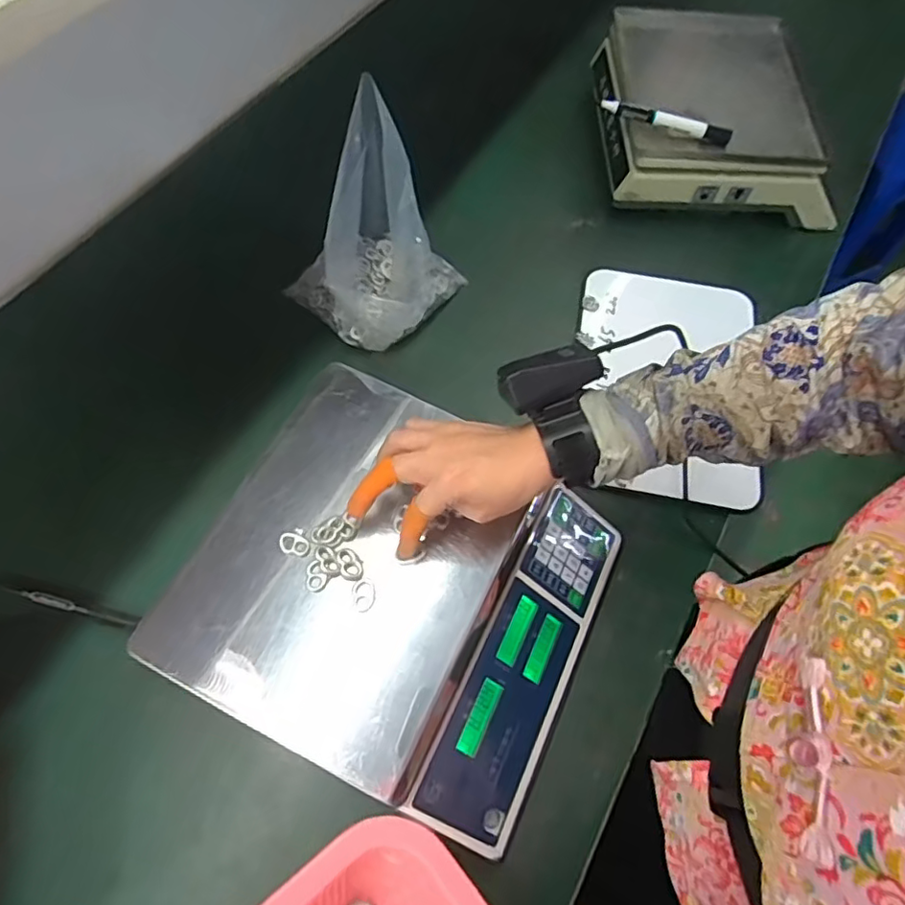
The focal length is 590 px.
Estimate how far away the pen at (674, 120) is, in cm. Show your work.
Edge pixels: (600, 101), (730, 140)
Physical size across the view ≈ 16.3 cm
Size in pixels = √((730 - 600)² + (140 - 101)²) = 136 px
Depth = focal length × physical size / size in pixels = 590 × 16.3 / 136 = 70.7 cm
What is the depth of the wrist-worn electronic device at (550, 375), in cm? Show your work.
Edge pixels: (503, 399), (594, 351)
Physical size across the view ≈ 7.3 cm
Size in pixels = √((594 - 503)² + (399 - 351)²) = 103 px
Depth = focal length × physical size / size in pixels = 590 × 7.3 / 103 = 41.8 cm
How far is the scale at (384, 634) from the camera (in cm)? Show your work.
Edge pixels: (225, 507), (564, 699)
Physical size across the view ≈ 32.4 cm
Size in pixels = √((564 - 225)² + (699 - 507)²) = 390 px
Depth = focal length × physical size / size in pixels = 590 × 32.4 / 390 = 49.0 cm
